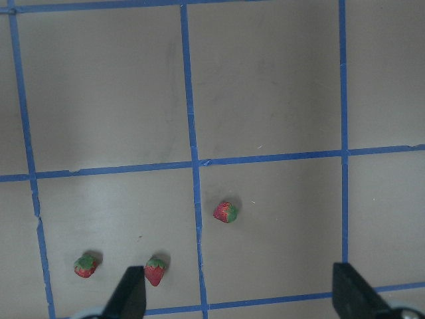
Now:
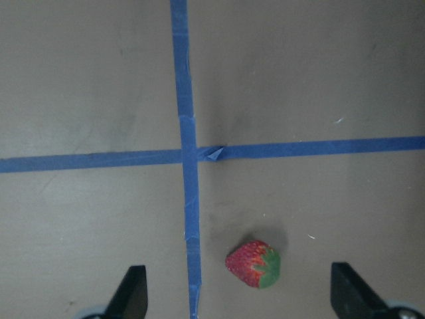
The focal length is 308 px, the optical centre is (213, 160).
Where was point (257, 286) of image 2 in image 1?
[226, 220]
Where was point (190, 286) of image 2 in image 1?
[197, 227]
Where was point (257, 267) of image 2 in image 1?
[225, 211]
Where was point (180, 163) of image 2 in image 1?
[191, 167]
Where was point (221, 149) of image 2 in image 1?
[209, 161]
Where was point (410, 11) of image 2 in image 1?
[285, 101]
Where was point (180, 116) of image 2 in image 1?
[191, 147]
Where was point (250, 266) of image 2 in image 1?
[222, 211]
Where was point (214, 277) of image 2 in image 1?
[208, 222]
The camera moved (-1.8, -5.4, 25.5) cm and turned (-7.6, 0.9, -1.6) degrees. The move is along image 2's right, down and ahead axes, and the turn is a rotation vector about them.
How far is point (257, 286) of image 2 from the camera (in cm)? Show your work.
Match in image 1: (226, 220)
Lens distortion: small
With the camera's turn undone = (226, 220) rotated by (7.6, -0.9, 1.6) degrees = (220, 179)
Parallax in y = 179 - 286 = -107 px
Pixels from centre = 179 - 160 = 19 px
Depth = (focal length * move down - pixels from centre * move ahead) / parallax = (308 * (-5.4) - 19 * 25.5) / (-107) = (-1663.2 - 484.5) / (-107) = -2147.7 / (-107) = 20.1 cm
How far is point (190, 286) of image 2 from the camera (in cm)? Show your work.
Match in image 1: (197, 227)
Lens distortion: small
With the camera's turn undone = (197, 227) rotated by (7.6, -0.9, 1.6) degrees = (191, 185)
Parallax in y = 185 - 286 = -101 px
Pixels from centre = 185 - 160 = 25 px
Depth = (focal length * move down - pixels from centre * move ahead) / parallax = (308 * (-5.4) - 25 * 25.5) / (-101) = (-1663.2 - 637.5) / (-101) = -2300.7 / (-101) = 22.8 cm
